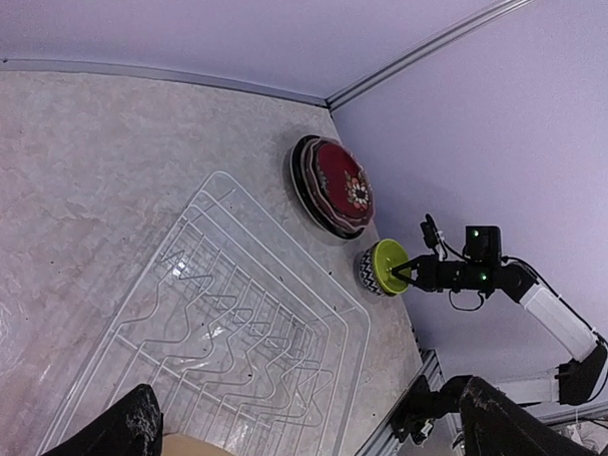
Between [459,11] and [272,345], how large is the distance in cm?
77.6

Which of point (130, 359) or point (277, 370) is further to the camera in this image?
point (277, 370)

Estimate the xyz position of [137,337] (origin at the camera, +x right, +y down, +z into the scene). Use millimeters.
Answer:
(-186, 122, 354)

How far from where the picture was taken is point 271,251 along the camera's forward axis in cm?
56.4

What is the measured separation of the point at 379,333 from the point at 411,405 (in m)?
0.188

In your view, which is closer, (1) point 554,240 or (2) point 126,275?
(2) point 126,275

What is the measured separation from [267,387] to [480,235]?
45.8 centimetres

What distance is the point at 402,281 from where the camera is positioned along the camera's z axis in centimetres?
72.2

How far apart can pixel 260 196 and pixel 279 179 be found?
0.070 m

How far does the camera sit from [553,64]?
1.972 ft

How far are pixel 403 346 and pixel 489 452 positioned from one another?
2.475 ft

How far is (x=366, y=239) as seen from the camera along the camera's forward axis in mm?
801

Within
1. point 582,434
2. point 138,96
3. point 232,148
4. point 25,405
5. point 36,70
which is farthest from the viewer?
point 582,434

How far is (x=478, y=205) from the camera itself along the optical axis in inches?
30.40

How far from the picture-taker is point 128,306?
35.9 cm

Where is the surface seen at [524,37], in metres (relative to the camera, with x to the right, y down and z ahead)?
(0.510, -0.441, 0.626)

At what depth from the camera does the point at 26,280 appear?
0.278m

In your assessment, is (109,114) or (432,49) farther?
(432,49)

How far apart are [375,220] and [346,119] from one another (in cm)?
28.9

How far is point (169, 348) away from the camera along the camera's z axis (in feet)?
1.241

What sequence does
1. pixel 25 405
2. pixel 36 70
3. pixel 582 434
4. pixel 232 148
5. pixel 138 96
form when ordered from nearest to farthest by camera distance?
pixel 25 405
pixel 36 70
pixel 138 96
pixel 232 148
pixel 582 434

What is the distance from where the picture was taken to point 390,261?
71.9 cm

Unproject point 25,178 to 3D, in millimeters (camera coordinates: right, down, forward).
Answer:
(-307, -54, 304)
